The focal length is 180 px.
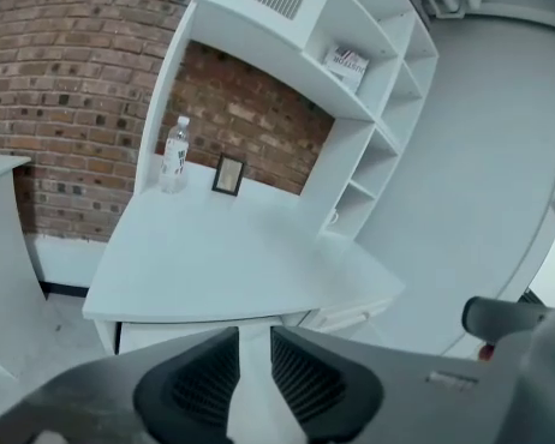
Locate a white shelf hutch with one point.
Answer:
[339,43]

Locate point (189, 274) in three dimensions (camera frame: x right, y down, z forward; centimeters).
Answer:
(-14.2, 8.5, 26.5)

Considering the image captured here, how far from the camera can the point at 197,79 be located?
0.541m

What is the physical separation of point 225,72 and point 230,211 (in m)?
0.548

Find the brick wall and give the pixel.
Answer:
(16, 55)

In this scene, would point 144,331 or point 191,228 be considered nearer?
point 144,331

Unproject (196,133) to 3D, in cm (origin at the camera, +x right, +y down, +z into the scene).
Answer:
(-31.2, -36.0, 64.2)

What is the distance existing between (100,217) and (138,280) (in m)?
0.700

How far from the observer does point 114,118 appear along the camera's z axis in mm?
457

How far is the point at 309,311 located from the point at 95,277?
0.398m

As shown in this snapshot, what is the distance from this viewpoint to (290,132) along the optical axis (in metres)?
0.831

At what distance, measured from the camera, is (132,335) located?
0.215 meters

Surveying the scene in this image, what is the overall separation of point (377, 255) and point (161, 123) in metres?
1.312

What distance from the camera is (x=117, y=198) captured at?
1.931ft

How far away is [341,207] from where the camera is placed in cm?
103.1

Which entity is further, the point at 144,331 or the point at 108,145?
the point at 108,145

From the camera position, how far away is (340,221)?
3.344ft

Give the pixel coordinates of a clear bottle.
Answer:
(174,154)

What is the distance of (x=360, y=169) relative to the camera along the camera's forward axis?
3.175ft

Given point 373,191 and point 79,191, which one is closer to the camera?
point 79,191
